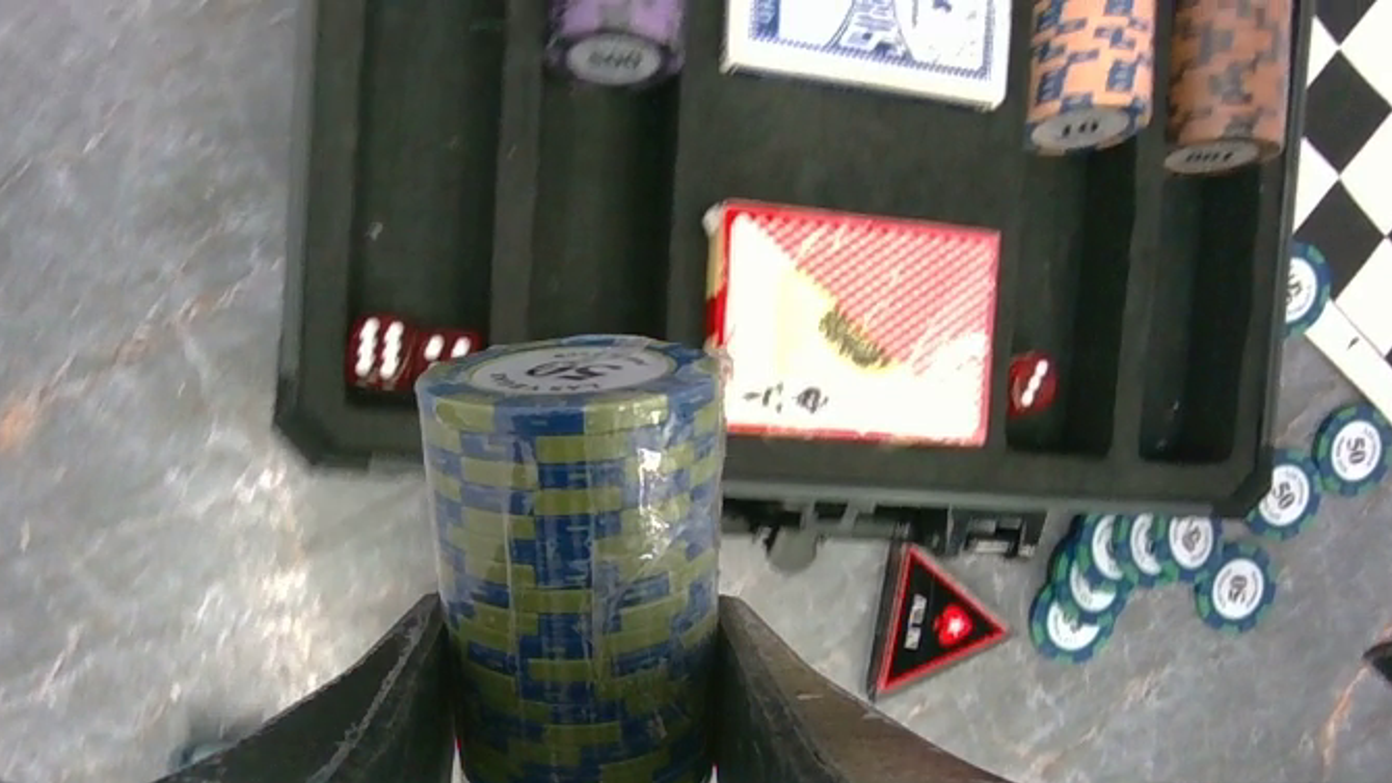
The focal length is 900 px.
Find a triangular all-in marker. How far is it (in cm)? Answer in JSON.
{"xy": [938, 624], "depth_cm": 35.7}
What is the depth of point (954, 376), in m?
0.275
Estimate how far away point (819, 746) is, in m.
0.082
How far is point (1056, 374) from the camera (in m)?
0.315
